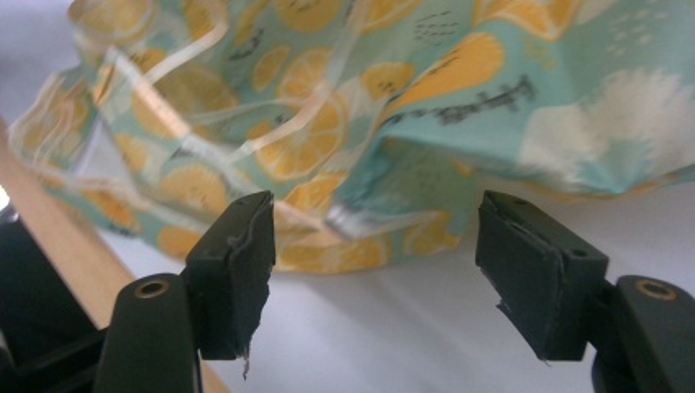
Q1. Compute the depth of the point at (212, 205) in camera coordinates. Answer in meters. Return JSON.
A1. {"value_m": 0.163}

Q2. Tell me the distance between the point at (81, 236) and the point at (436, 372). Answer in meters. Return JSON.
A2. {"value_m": 0.197}

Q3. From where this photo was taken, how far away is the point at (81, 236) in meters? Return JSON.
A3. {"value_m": 0.196}

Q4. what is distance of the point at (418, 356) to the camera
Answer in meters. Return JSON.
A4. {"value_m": 0.149}

